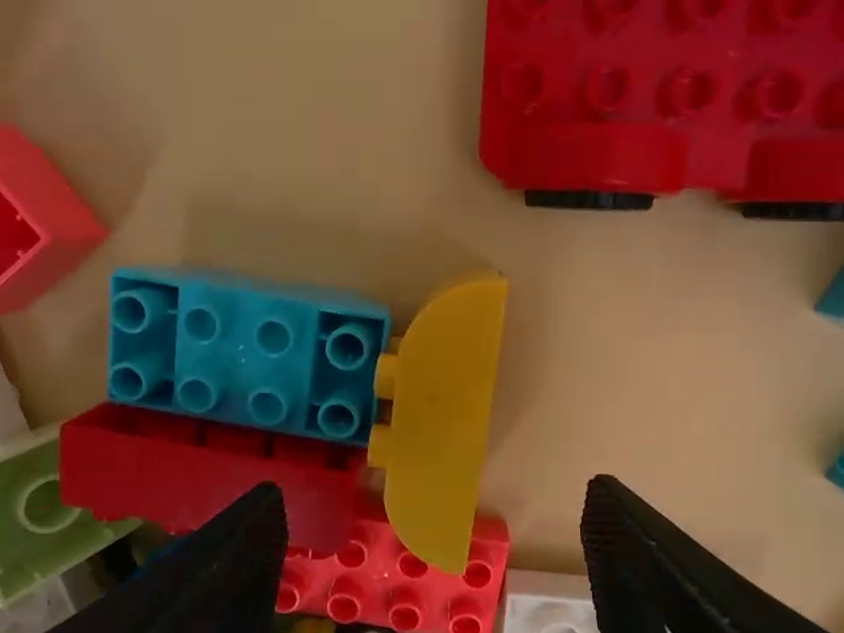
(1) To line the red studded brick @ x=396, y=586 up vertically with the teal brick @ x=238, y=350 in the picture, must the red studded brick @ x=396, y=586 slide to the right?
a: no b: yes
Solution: a
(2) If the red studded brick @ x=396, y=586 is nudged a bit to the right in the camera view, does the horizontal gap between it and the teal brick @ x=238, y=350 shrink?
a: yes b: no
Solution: b
